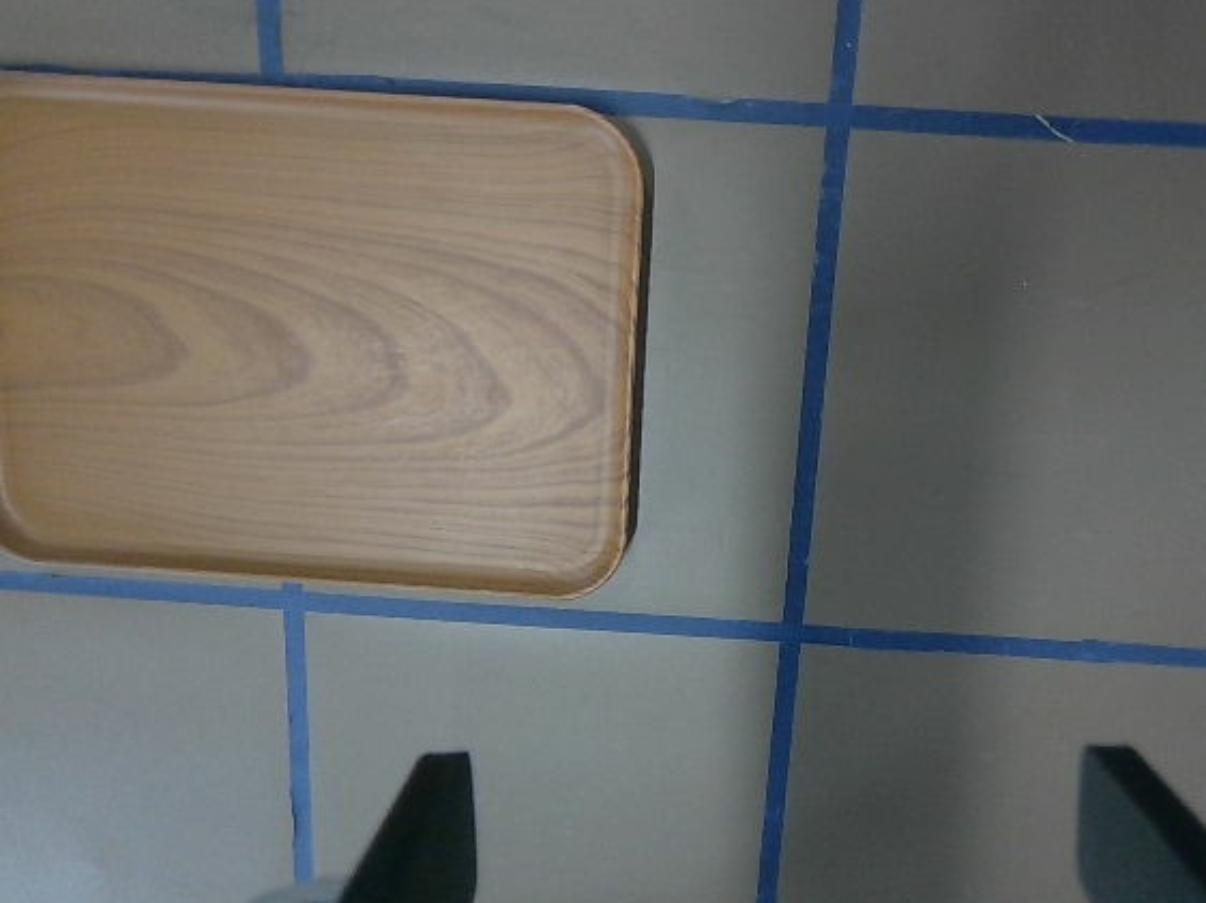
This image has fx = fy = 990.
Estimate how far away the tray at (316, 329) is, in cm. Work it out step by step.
True size ≈ 22.6 cm
Opposite edges: (297, 577), (328, 93)
Size in the image = √((328 - 297)² + (577 - 93)²) = 485 px
Distance from the camera = focal length · true size / size in the image = 990 · 22.6 / 485 = 46.1 cm
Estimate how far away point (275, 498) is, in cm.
47.3
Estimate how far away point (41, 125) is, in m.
0.433
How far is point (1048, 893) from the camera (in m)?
0.514
